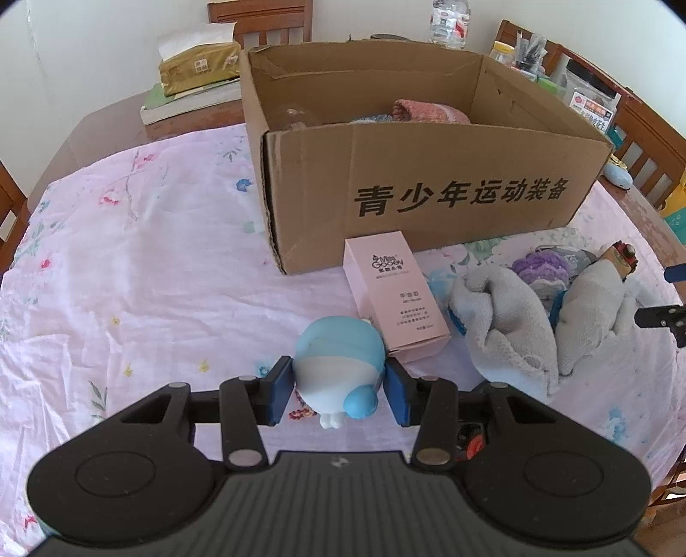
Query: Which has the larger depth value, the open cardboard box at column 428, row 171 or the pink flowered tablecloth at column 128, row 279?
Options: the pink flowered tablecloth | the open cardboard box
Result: the pink flowered tablecloth
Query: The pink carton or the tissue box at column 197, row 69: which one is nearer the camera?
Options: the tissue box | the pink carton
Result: the pink carton
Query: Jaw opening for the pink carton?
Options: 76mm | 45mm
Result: 45mm
